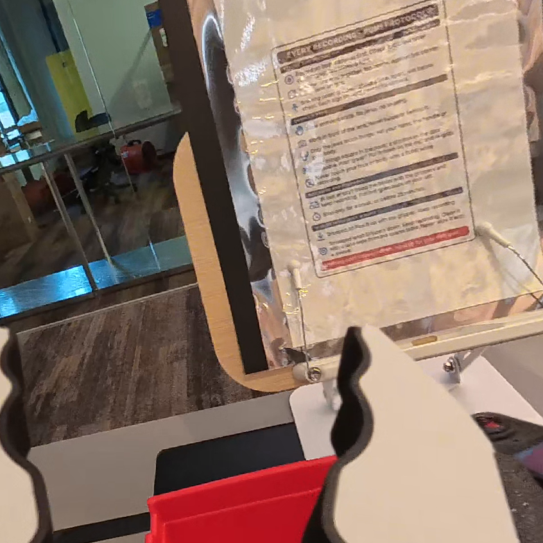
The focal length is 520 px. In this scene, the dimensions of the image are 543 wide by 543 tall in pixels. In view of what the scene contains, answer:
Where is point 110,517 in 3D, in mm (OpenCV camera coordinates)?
(-171, 263, 491)

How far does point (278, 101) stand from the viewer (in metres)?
0.437

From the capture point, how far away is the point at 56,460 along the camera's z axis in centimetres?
59.3

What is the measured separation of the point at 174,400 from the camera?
192.7cm

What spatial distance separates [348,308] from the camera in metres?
0.444

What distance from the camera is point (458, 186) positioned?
0.450 meters

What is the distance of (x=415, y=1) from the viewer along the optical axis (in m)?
0.439

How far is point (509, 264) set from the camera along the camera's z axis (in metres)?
0.451

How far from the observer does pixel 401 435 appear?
0.091m

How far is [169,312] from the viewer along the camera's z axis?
2.699m
